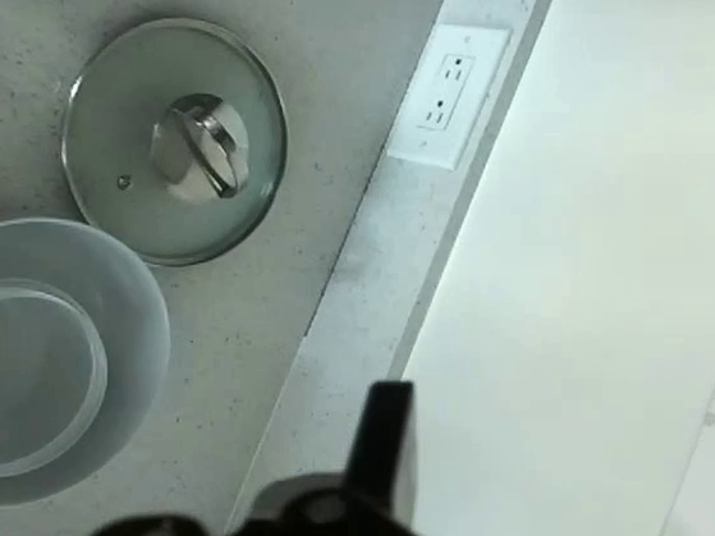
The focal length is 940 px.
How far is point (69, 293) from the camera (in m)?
0.57
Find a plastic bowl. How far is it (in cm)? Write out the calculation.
Pixel: (62, 253)
Endpoints: (8, 219), (8, 504)
Size in the image = 504 − 219 = 285 px
Real size ≈ 16.8 cm
Depth = focal length × real size / size in the image = 940 × 16.8 / 285 = 55.4 cm
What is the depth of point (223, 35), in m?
0.67
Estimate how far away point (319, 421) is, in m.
0.78
